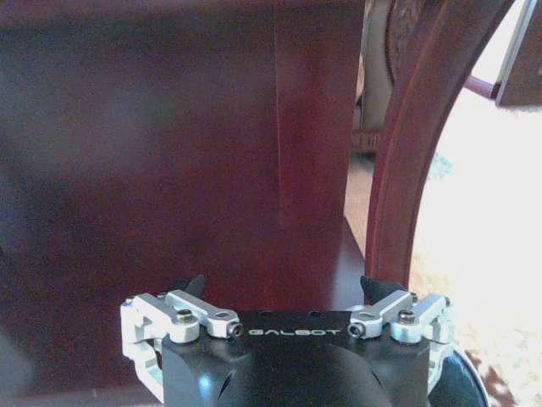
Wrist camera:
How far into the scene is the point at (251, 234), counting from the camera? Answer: 79.5 centimeters.
